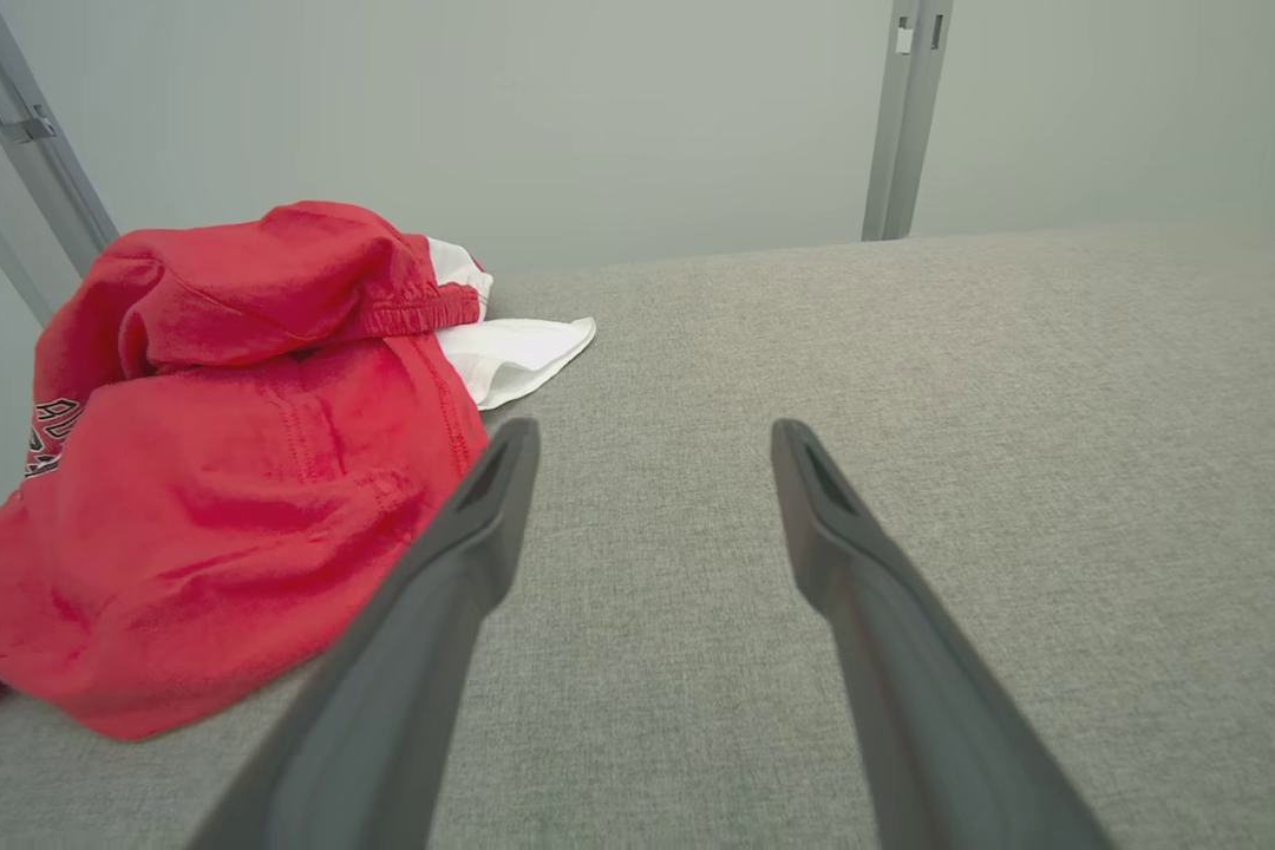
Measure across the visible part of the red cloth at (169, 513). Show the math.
True size ~ 21.9 cm
Edges: (33, 693), (389, 225)
Apparent size = sqrt((389 - 33)**2 + (693 - 225)**2) = 588 px
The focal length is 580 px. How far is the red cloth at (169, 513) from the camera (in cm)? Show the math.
Distance from the camera = focal length * true size / apparent size = 580 * 21.9 / 588 = 21.6 cm
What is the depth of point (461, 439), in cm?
25.7
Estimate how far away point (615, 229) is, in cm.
74.5
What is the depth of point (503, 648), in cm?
19.2
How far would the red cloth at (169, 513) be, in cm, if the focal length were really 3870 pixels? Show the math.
Distance from the camera = focal length * true size / apparent size = 3870 * 21.9 / 588 = 144.1 cm
